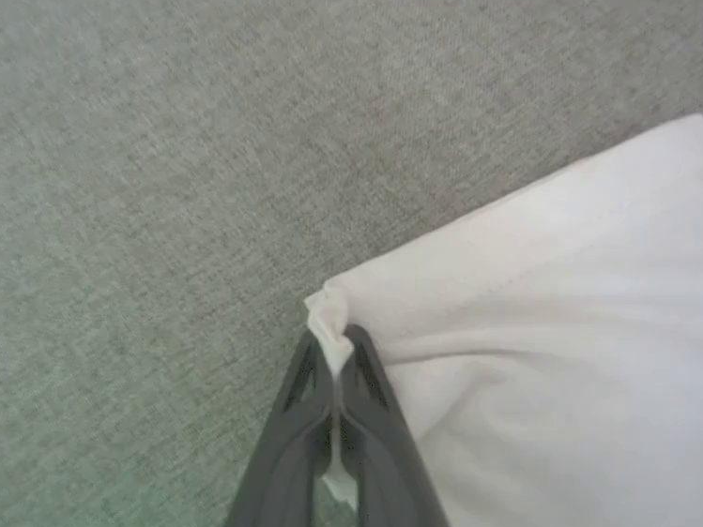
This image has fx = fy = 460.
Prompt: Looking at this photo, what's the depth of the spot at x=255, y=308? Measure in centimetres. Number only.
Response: 10.8

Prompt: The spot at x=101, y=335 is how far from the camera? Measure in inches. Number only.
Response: 4.2

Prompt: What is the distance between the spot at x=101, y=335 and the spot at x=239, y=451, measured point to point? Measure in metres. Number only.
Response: 0.042

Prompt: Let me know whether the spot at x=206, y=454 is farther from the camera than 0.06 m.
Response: Yes

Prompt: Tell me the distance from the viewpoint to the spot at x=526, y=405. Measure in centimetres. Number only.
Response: 10.1

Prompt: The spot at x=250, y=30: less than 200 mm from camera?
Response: Yes

